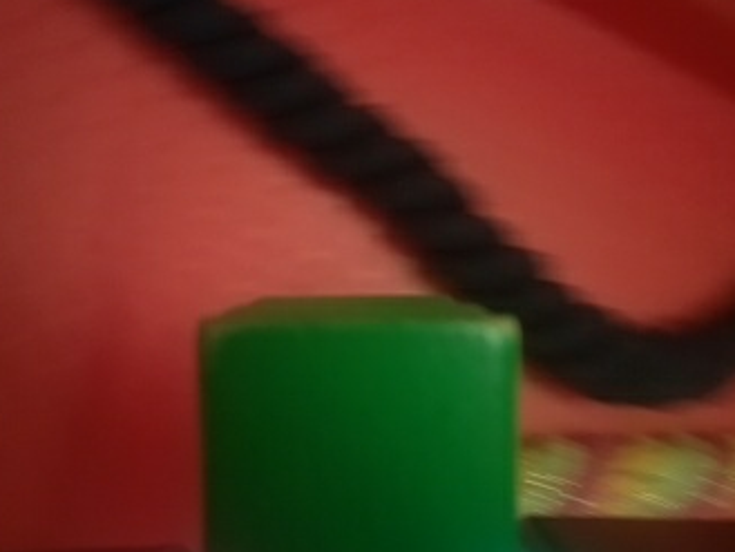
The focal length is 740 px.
> Depth to the spot at pixel (39, 16), please. Measure in cm.
13.7 cm.
> I want to know how far the spot at pixel (360, 3) is from the camera. Measure in cm.
15.0 cm.
> Who's farther from the camera here, the spot at pixel (10, 16) or the spot at pixel (713, 246)?
The spot at pixel (713, 246).
> Please tell me the depth of the spot at pixel (611, 72) as seen from the camera. Measure in cm.
16.3 cm.
> Estimate how far from the lens the spot at pixel (322, 282) is. Measure in cm.
14.8 cm.
> What's the depth of the spot at pixel (164, 188) in this frame in cm?
14.2 cm.
